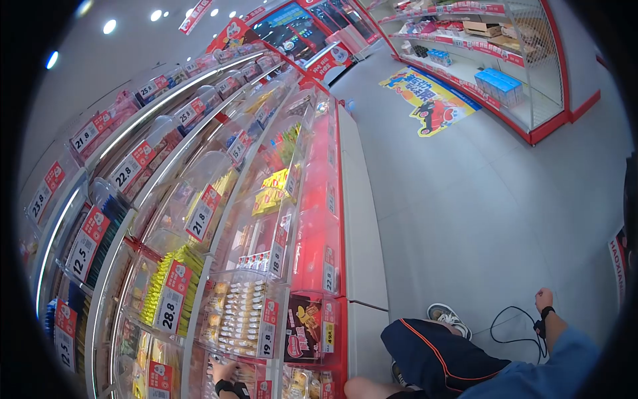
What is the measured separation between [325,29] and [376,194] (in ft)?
12.446

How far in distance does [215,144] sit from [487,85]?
161.9 cm

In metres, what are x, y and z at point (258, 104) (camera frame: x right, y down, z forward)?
(-0.447, -0.629, 1.130)

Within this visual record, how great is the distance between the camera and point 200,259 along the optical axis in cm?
44.3

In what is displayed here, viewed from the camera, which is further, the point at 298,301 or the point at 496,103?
the point at 496,103

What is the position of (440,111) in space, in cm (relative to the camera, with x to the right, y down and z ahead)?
(83.8, -69.4, 125.6)

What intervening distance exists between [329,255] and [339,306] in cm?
18.4

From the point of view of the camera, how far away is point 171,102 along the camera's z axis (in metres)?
0.751

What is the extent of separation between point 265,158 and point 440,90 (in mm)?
1489

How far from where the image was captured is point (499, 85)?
0.669 m

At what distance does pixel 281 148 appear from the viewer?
3.511 ft

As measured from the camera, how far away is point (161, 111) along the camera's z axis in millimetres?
690

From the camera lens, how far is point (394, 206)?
1174mm

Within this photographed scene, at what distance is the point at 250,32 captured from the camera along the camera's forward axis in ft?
4.791

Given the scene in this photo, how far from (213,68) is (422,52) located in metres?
1.963

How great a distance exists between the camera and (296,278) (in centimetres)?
85.6

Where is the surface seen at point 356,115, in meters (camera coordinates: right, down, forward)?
(0.306, -0.976, 2.106)

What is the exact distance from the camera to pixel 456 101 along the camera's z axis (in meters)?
1.168

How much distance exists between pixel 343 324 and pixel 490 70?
5.042 ft
